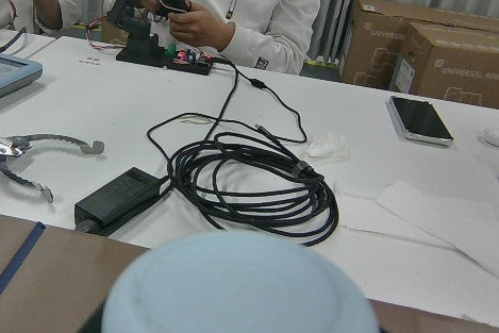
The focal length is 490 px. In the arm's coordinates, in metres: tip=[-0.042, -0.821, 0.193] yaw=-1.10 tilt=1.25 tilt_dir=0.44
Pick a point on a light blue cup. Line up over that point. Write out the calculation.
Light blue cup: at (218, 306)
Going straight down, the gripper lands at: (220, 304)
Offset right in the image: about -0.006 m
Offset up in the image: about -0.029 m
Image right, in the arm's axes = (cos(yaw), sin(yaw)) = (cos(-1.10), sin(-1.10)) = (0.454, -0.891)
Image up, in the arm's axes = (-sin(yaw), cos(yaw)) = (0.891, 0.454)
Move = offset right * image right + offset up * image up = -0.006 * (0.454, -0.891) + (-0.029) * (0.891, 0.454) = (-0.029, -0.008) m
Target = tip + move = (-0.042, -0.821) + (-0.029, -0.008) = (-0.071, -0.829) m
Length of the move = sqrt((-0.029)^2 + (-0.008)^2) = 0.030 m
Lined up before moving (within 0.02 m)? 0.030 >= 0.02, so no
